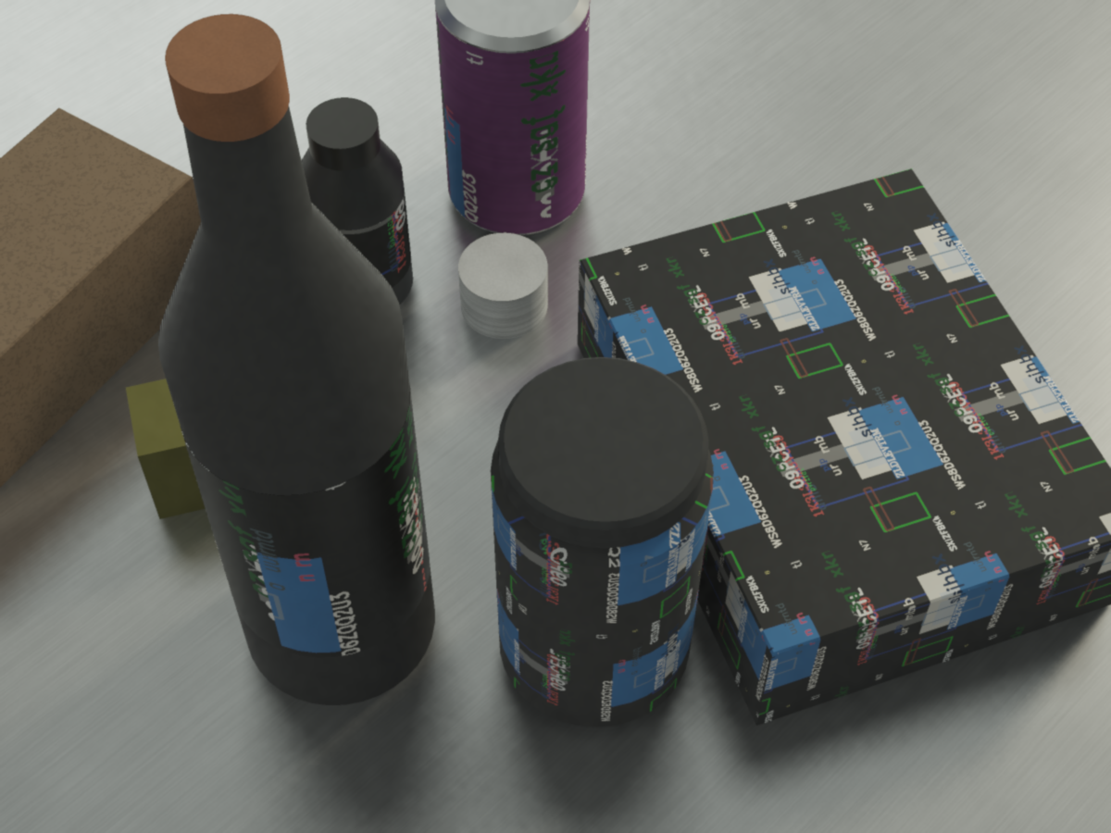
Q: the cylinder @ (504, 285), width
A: 1.5 in
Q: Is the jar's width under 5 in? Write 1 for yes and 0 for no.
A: 1
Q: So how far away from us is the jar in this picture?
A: 21.4 in
